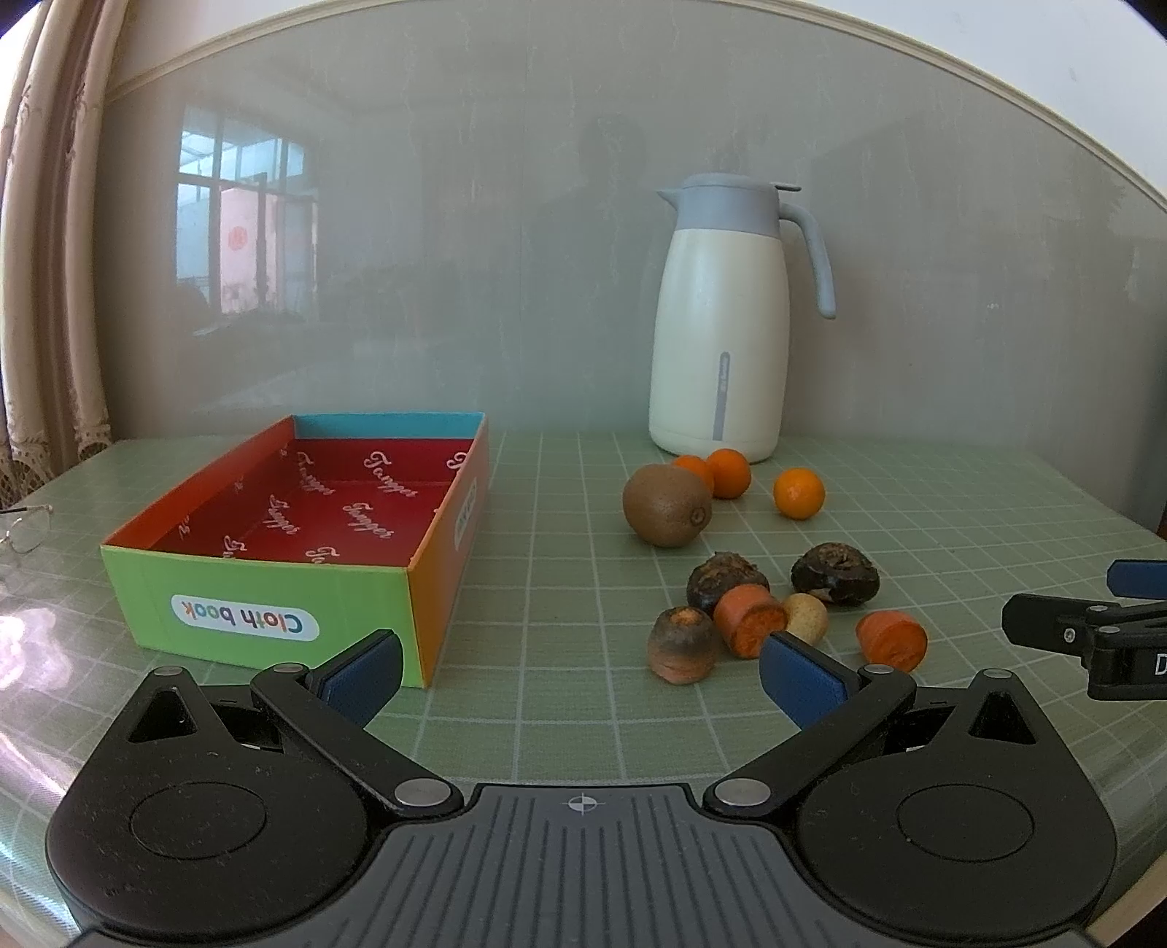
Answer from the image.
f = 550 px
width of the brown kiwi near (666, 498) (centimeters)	5.5
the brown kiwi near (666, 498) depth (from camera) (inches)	12.8
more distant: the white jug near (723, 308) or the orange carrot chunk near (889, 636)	white jug
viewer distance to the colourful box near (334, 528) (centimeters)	34.5
